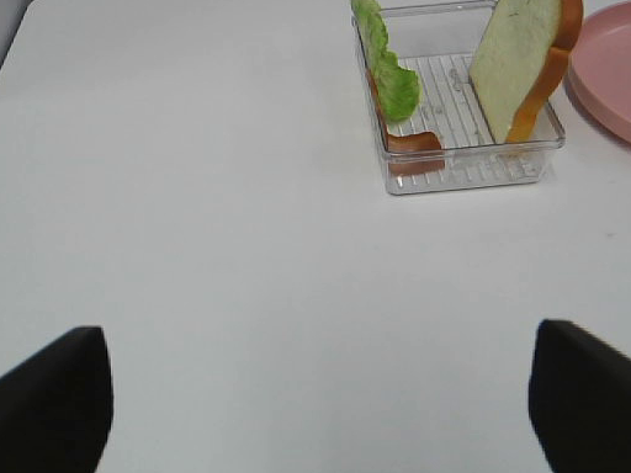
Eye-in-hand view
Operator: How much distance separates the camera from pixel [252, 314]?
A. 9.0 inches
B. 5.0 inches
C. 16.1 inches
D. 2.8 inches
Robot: C. 16.1 inches
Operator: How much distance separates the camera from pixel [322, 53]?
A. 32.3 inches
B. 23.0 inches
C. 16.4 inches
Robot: B. 23.0 inches
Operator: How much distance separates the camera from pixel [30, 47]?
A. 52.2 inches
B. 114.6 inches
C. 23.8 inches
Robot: C. 23.8 inches
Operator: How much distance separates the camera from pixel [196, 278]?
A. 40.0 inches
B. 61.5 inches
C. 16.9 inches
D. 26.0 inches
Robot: C. 16.9 inches
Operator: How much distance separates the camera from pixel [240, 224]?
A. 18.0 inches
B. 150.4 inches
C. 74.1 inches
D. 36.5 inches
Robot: A. 18.0 inches
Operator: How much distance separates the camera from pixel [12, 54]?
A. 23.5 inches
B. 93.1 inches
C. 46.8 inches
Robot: A. 23.5 inches
